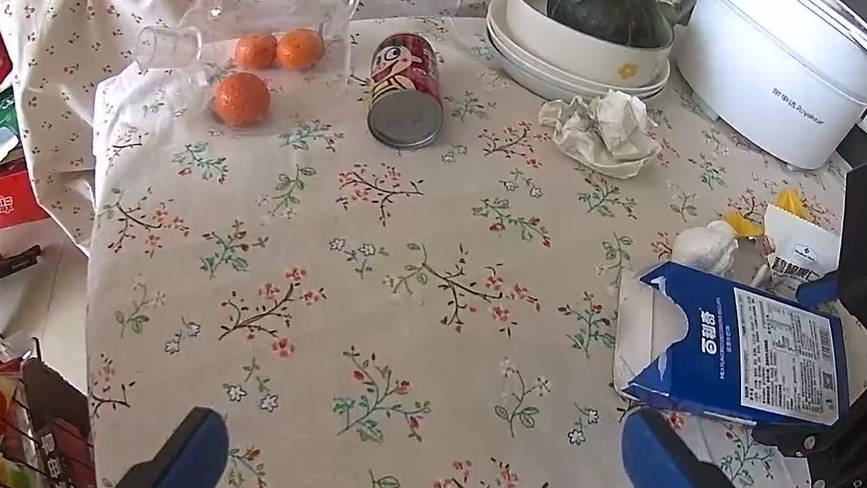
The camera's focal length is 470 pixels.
Tell me how wide the red can is. Maybe 0.045m.
Which one is closer up, the blue carton or the green squash? The blue carton, it seems.
